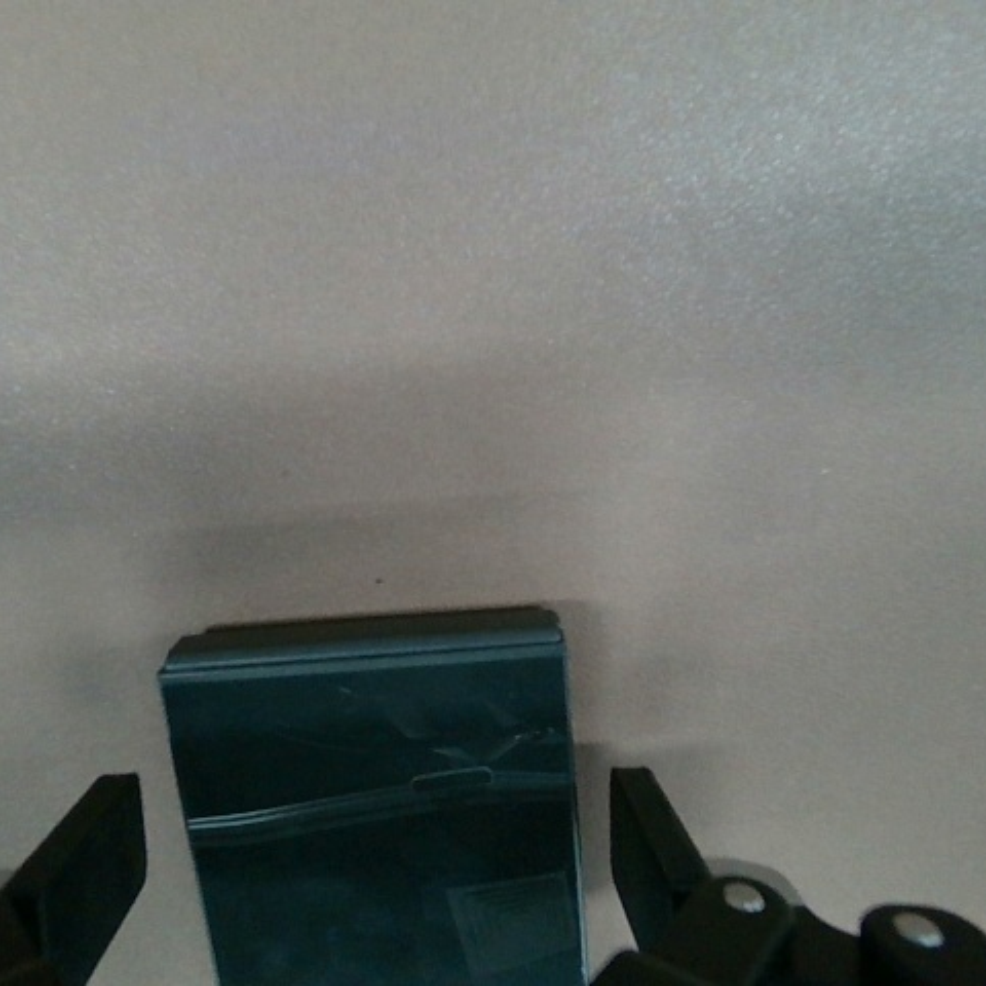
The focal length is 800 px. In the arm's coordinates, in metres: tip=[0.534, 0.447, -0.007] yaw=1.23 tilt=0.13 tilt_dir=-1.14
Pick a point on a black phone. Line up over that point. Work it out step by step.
Black phone: at (370, 802)
Where the gripper would land: (377, 785)
Gap right in the image ≈ 0.002 m
Gap up in the image ≈ 0.011 m, after correcting for the viewing angle (in raw pixels, the point is below the landing spot)
Image right, in the arm's axes = (cos(yaw), sin(yaw)) = (cos(1.23), sin(1.23)) = (0.334, 0.942)
Image up, in the arm's axes = (-sin(yaw), cos(yaw)) = (-0.942, 0.334)
Move = gap right × image right + gap up × image up = 0.002 × (0.334, 0.942) + 0.011 × (-0.942, 0.334) = (-0.010, 0.006) m
Target = tip + move = (0.534, 0.447) + (-0.010, 0.006) = (0.524, 0.453) m
Distance to move = √((-0.010)² + 0.006²) = 0.012 m
Lined up before the move (within 0.02 m)? 0.012 < 0.02, so yes
